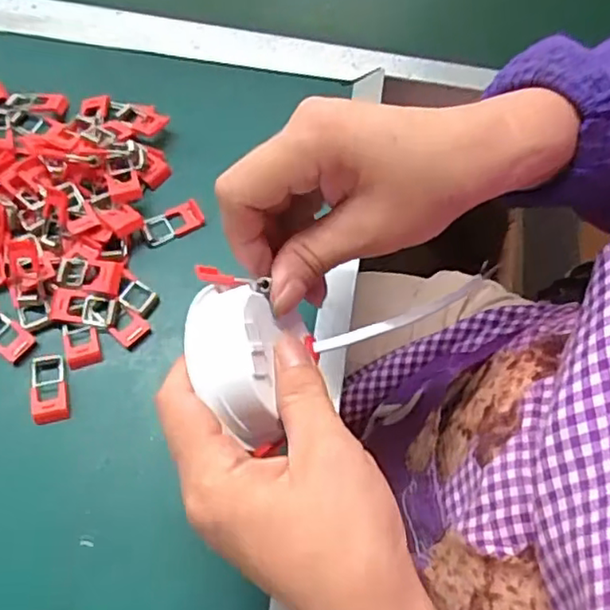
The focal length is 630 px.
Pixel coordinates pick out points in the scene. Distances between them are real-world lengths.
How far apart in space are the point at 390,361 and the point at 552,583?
0.801ft

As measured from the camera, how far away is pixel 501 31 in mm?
1654

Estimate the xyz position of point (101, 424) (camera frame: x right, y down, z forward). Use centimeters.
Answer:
(-10.7, 6.3, 32.9)

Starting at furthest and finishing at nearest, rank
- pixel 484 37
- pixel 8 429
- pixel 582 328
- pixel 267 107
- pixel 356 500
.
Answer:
pixel 484 37 → pixel 267 107 → pixel 8 429 → pixel 582 328 → pixel 356 500

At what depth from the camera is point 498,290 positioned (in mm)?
552

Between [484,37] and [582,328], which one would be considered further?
[484,37]

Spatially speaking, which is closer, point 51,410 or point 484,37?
point 51,410

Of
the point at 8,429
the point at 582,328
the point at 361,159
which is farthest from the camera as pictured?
the point at 8,429

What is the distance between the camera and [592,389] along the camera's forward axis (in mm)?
261

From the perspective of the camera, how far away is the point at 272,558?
8.10 inches

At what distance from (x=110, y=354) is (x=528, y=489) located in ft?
0.753

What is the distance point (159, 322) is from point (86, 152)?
0.114 metres

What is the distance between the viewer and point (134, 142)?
1.275ft

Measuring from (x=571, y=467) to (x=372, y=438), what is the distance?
0.226m

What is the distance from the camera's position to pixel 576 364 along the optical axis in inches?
10.76

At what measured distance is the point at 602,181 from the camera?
289 millimetres

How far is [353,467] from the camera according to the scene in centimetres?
22.0

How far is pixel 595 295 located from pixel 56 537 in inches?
10.96

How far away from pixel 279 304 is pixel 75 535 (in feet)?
0.521

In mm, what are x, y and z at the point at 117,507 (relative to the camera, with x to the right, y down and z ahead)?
(-93, 100, 309)

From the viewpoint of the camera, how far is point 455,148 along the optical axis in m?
0.242

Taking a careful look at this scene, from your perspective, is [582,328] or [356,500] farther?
[582,328]

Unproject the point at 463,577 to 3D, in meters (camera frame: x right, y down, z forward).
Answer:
(0.083, 0.143, 0.329)
